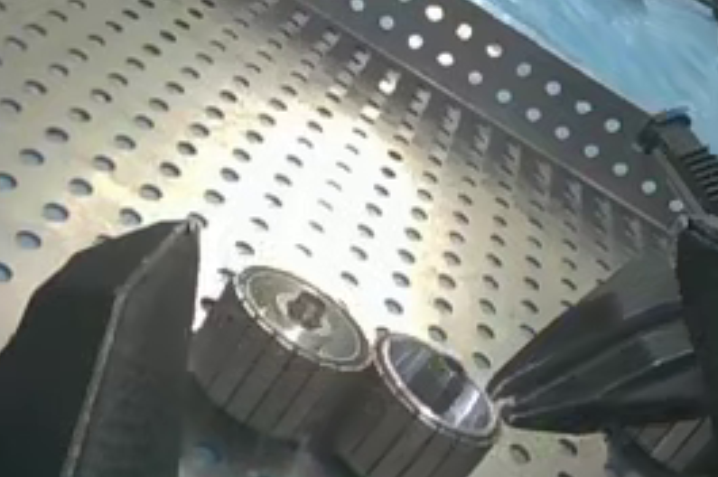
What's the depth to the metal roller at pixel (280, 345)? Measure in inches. 8.8 inches
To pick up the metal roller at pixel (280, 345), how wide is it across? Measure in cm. 3.3 centimeters
